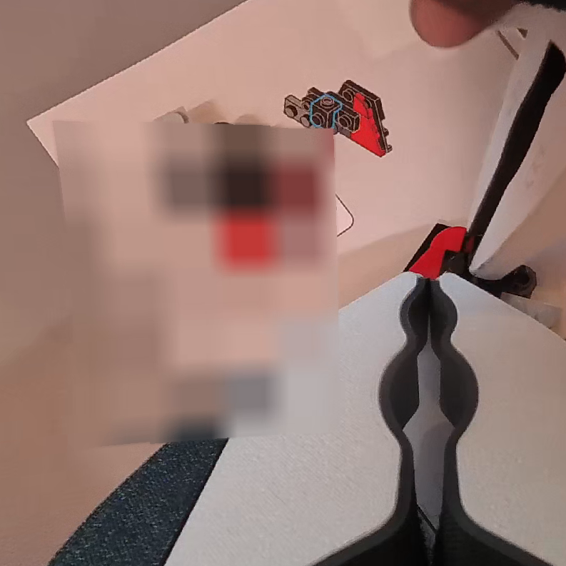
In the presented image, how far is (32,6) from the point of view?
185 millimetres

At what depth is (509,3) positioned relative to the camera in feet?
0.27

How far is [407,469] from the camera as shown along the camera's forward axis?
75 millimetres

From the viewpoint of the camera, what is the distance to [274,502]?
0.07m

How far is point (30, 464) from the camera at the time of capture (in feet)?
0.51

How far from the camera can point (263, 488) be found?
0.08 m
